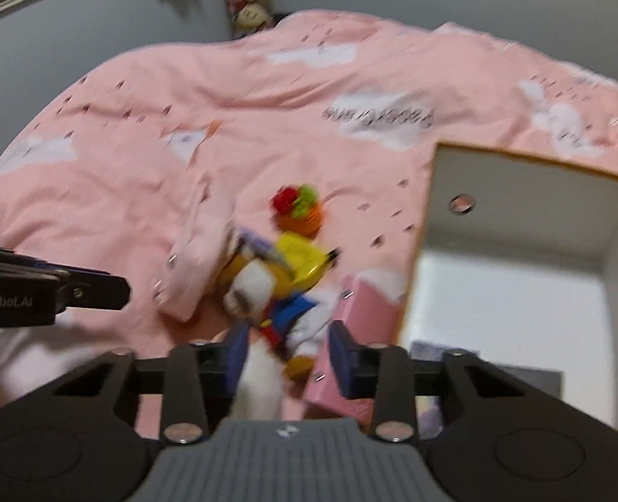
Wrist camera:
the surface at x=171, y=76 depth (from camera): 53.3 cm.
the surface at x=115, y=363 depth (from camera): 7.6 cm.
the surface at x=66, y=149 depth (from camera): 35.5 cm.
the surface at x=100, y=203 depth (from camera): 31.2 cm.
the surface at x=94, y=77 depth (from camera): 48.3 cm.
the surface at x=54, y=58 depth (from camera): 99.3 cm.
